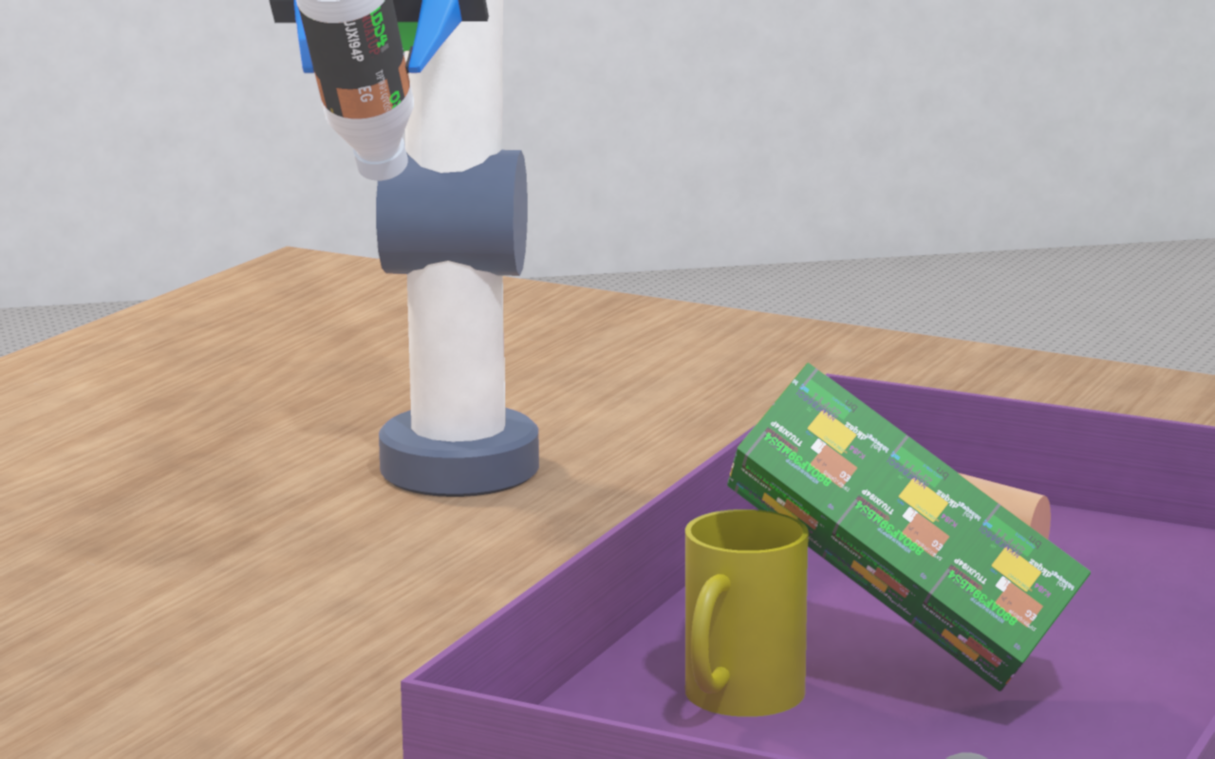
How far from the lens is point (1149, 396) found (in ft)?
6.824

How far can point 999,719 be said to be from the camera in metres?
1.500

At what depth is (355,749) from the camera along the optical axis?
1.475m

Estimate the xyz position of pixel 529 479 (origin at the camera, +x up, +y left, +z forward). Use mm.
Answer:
(-73, 57, 1902)

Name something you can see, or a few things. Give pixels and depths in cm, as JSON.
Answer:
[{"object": "box", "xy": [906, 527], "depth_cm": 148.7}]

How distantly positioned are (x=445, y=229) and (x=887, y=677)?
0.475 meters

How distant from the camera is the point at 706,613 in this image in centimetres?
145.9

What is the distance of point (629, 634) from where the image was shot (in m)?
1.622

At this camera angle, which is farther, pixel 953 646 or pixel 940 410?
pixel 940 410

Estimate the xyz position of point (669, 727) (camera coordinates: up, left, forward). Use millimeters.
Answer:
(-198, -35, 1493)

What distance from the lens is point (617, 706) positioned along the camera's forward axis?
1.520 m

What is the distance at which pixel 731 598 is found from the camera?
4.871 feet

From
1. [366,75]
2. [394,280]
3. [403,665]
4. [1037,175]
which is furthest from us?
[1037,175]

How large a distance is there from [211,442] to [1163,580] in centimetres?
72.4

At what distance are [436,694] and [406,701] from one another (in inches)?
0.77

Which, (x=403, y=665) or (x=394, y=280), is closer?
(x=403, y=665)

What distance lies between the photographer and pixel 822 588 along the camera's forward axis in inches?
66.56

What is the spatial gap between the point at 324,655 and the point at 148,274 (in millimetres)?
3441
